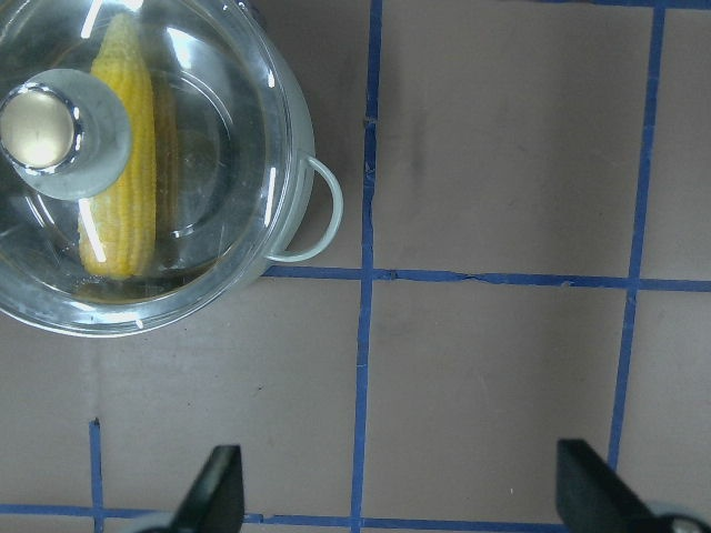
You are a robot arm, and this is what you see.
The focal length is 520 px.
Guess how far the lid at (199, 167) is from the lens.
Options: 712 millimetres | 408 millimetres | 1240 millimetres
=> 408 millimetres
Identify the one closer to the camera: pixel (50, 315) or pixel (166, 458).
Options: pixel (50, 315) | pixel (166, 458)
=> pixel (50, 315)
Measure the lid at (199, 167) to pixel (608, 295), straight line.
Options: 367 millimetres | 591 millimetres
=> 367 millimetres
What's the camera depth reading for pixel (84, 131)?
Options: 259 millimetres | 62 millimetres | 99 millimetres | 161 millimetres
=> 259 millimetres
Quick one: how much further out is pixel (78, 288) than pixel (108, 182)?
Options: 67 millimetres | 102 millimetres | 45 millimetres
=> 67 millimetres
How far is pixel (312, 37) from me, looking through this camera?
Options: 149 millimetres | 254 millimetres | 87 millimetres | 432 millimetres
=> 432 millimetres
